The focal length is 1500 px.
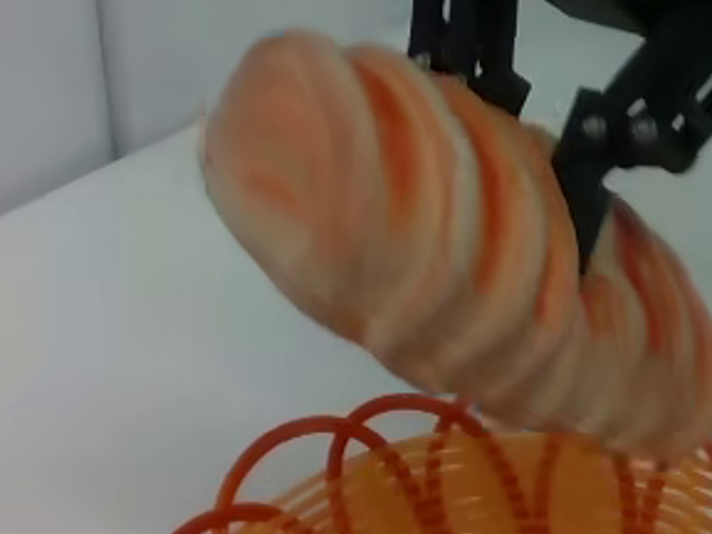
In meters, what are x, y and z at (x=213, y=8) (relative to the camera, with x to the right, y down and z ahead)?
(-0.064, -0.117, 0.678)

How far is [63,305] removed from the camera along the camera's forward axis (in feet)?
1.68

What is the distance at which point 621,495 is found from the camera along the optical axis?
1.162ft

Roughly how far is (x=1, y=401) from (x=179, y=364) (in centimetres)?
5.4

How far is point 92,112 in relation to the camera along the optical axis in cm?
62.9

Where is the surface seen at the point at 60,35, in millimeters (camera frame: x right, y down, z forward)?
(-118, -93, 604)

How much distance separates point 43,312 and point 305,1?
281 millimetres

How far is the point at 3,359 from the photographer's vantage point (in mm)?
480

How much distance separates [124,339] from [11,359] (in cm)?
3.5

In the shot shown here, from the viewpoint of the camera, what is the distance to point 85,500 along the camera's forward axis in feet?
1.33

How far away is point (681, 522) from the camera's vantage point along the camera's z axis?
13.75 inches

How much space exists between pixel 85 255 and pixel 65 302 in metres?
0.04

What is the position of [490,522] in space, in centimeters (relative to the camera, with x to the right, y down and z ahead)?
(3.2, 6.0, 35.6)

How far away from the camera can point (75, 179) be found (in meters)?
0.63

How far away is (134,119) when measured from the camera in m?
0.65

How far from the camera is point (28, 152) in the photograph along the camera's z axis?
603 millimetres
